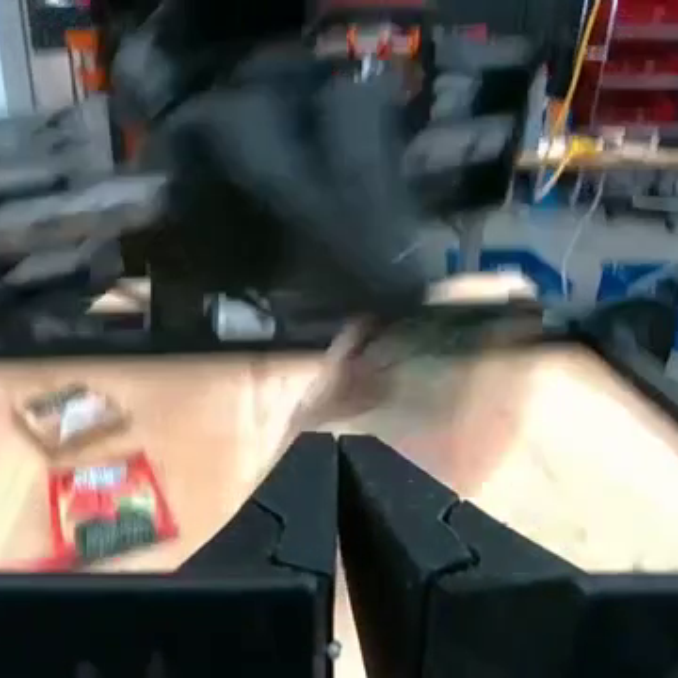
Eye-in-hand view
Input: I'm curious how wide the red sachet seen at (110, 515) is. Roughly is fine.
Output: Just about 6 cm.
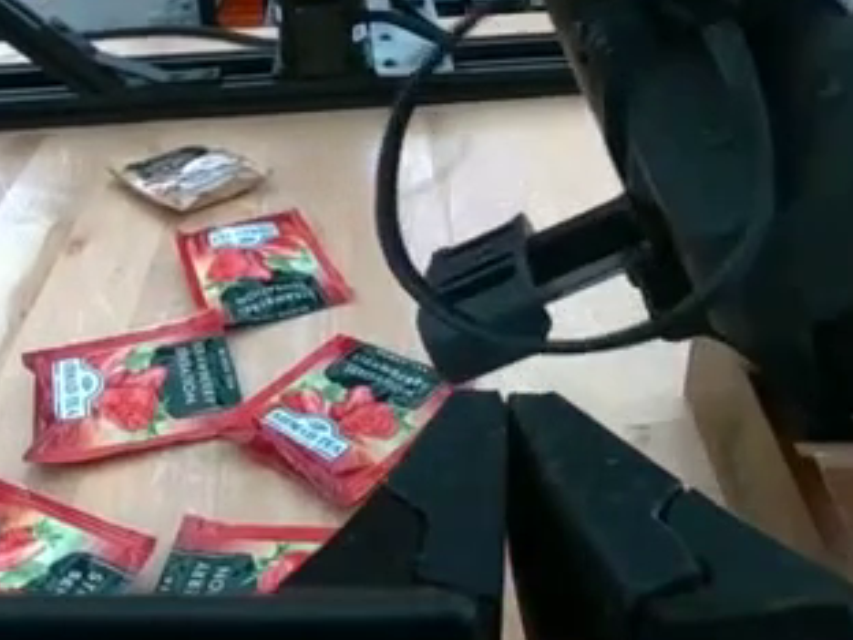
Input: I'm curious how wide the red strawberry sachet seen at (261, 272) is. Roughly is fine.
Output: Just about 6 cm.
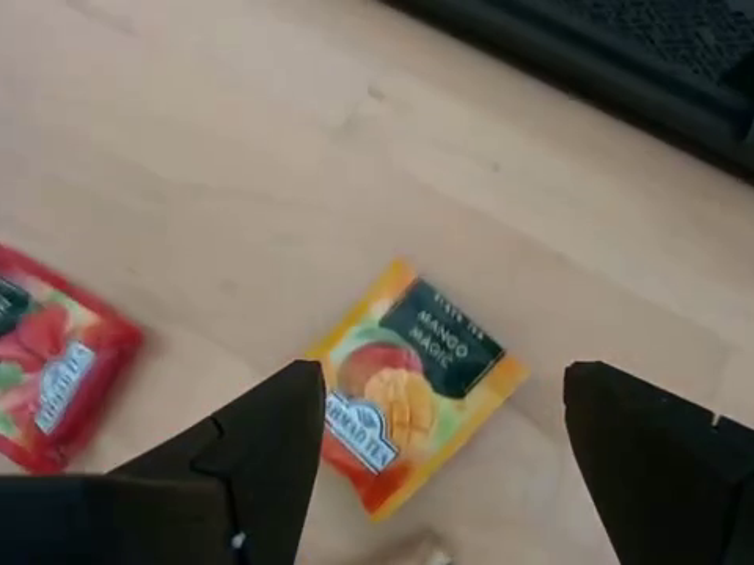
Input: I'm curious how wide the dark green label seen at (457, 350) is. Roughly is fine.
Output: Just about 2 cm.
